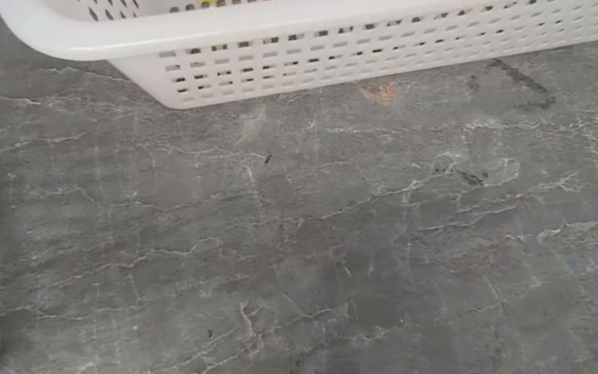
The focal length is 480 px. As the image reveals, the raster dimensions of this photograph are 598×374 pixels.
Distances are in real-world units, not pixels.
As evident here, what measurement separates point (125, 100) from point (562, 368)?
0.251 metres

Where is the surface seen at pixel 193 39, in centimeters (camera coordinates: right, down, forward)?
(-3.4, -4.6, 15.5)

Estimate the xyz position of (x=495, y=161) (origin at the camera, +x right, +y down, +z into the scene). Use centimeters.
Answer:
(10.5, -1.4, 26.2)

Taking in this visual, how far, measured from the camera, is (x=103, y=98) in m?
0.266

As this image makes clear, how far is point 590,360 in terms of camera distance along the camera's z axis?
0.748ft

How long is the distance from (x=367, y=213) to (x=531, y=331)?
0.296 feet

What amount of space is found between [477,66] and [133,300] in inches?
8.80

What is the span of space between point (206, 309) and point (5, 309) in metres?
0.093

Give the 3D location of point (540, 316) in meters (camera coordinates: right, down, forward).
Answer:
(0.113, 0.056, 0.234)

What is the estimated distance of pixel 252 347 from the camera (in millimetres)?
224

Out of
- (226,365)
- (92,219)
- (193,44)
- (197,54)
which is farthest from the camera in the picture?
(92,219)

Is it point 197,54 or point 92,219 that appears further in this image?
point 92,219

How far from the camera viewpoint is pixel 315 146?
0.261 m

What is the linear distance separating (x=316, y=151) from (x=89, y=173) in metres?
0.120

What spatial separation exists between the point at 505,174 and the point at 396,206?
0.062m

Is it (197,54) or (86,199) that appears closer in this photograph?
(197,54)

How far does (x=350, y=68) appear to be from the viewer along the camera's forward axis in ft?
0.793

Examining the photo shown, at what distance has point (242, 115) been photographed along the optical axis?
26.5 cm

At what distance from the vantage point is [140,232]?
0.240 metres

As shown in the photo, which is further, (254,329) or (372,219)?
(372,219)

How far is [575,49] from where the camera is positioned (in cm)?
29.0

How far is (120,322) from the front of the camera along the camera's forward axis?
0.225 metres

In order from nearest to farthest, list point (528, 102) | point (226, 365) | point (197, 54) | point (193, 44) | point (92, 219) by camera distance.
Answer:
point (193, 44)
point (197, 54)
point (226, 365)
point (92, 219)
point (528, 102)
